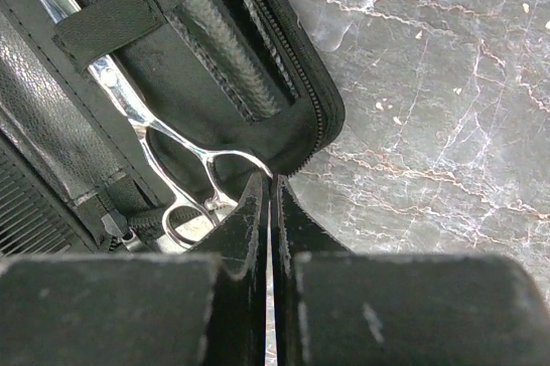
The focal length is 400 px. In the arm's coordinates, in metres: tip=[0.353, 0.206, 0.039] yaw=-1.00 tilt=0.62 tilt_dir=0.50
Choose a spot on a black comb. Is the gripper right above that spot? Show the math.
Black comb: at (1, 201)
Going straight down, the gripper lands at: (269, 174)
Error right in the image ≈ -0.114 m
Error up in the image ≈ -0.013 m
Image right, in the arm's axes = (cos(yaw), sin(yaw)) = (cos(-1.00), sin(-1.00)) = (0.540, -0.841)
Image up, in the arm's axes = (-sin(yaw), cos(yaw)) = (0.841, 0.540)
Move = error right × image right + error up × image up = -0.114 × (0.540, -0.841) + (-0.013) × (0.841, 0.540) = (-0.072, 0.089) m
Goal = tip + move = (0.353, 0.206) + (-0.072, 0.089) = (0.281, 0.295) m
Length of the move = √((-0.072)² + 0.089²) = 0.114 m
Lined up (within 0.02 m)? 0.114 ≥ 0.02, so no
